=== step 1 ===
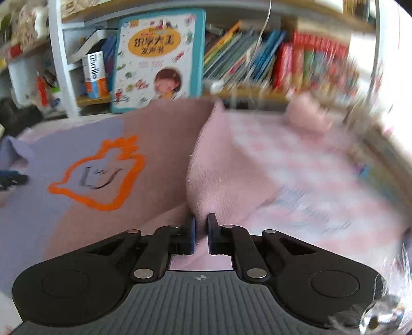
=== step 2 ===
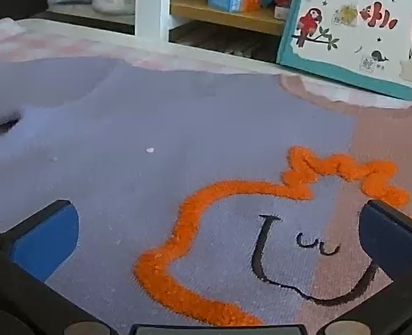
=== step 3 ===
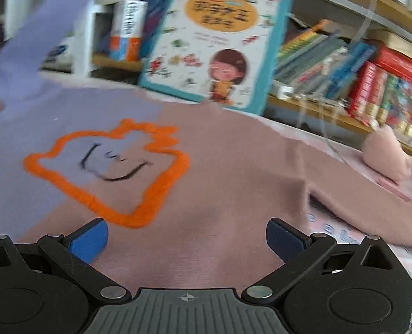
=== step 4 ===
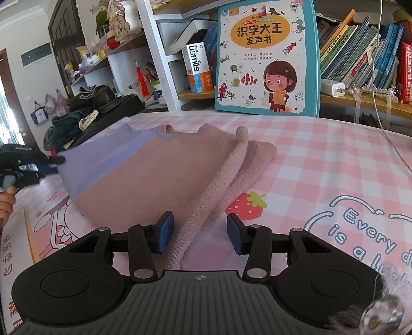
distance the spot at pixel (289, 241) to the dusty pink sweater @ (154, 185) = 15.4 cm
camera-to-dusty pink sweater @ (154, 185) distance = 20.4 cm
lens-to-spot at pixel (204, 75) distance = 48.3 cm
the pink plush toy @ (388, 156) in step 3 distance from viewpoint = 34.0 cm
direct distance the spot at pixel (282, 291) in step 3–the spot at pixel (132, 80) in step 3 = 56.5 cm
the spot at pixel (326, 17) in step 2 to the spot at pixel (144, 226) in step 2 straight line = 31.3 cm
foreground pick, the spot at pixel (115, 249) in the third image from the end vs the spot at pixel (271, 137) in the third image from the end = the spot at pixel (115, 249) in the third image from the end
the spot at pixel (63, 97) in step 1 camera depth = 45.9 cm
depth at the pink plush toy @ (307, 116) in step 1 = 34.6 cm
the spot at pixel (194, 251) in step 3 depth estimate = 15.7 cm
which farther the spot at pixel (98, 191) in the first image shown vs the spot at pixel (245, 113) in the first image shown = the spot at pixel (245, 113) in the first image shown
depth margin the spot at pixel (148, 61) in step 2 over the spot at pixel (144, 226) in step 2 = 22.9 cm
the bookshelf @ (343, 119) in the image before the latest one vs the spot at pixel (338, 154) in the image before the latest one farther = the bookshelf @ (343, 119) in the image before the latest one
